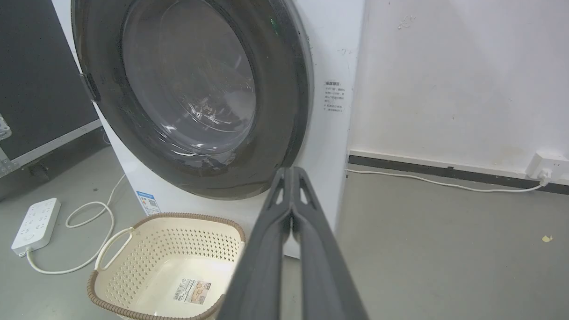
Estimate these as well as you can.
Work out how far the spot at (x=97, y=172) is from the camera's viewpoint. around 41.0 in
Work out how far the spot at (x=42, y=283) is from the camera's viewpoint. around 23.3 in
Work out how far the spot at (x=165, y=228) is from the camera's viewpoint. around 23.9 in
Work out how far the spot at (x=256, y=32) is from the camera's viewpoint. around 12.2 in
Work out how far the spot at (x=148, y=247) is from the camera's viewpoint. around 23.5 in
